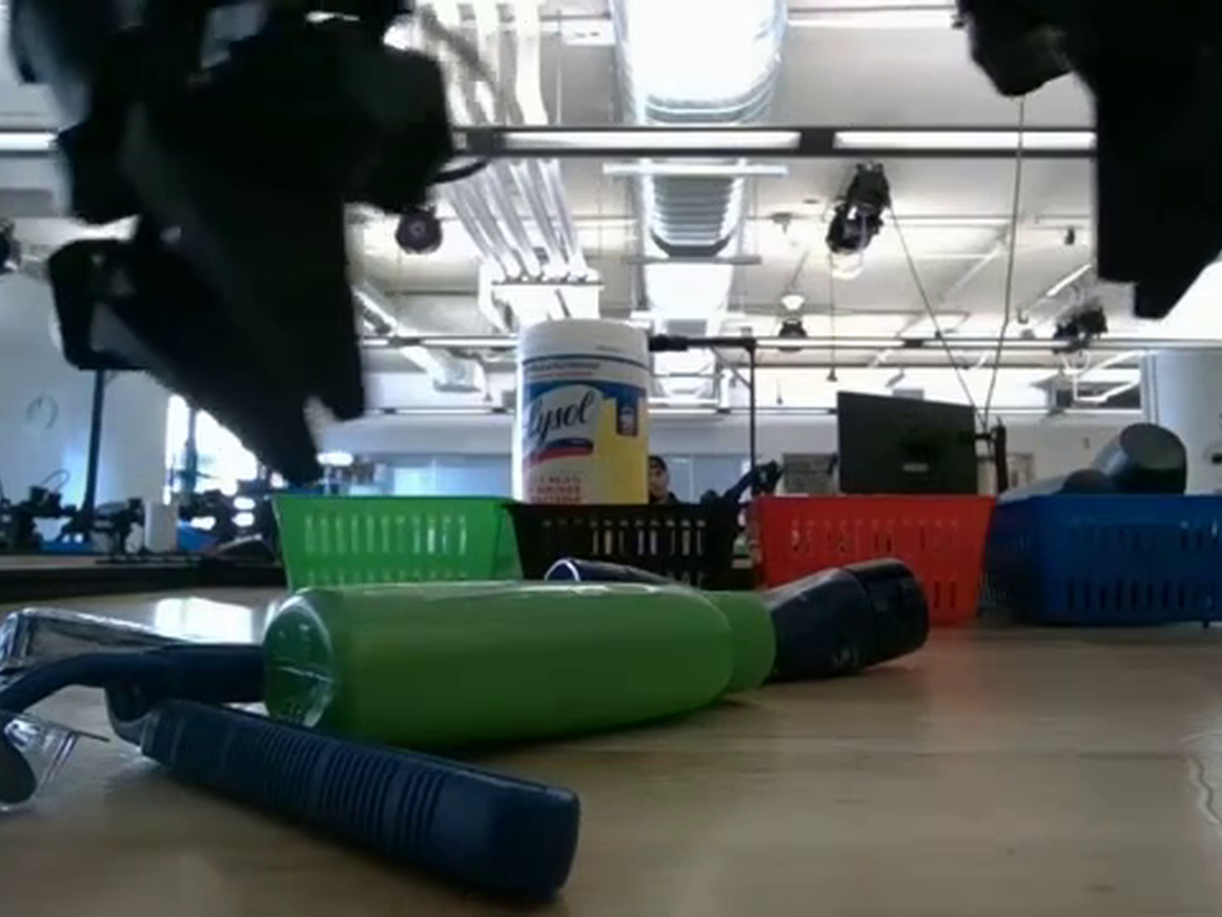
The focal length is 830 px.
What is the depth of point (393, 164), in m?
0.282
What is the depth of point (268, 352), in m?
0.251
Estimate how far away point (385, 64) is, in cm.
26.0
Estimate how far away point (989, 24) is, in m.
0.303
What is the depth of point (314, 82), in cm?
19.7
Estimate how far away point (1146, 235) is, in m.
0.255
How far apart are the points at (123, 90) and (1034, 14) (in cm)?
28.9
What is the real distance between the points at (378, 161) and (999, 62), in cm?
23.7
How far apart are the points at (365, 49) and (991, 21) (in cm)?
21.9
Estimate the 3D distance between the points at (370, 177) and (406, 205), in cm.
1.6
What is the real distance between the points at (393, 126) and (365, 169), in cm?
2.2
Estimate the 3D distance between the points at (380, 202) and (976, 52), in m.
0.228
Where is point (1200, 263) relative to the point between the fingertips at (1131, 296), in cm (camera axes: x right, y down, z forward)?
3.1, -1.4, 1.1
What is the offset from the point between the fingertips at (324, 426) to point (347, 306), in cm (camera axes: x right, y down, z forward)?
1.3, -2.9, -1.7
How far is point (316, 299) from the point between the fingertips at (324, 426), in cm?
3.8
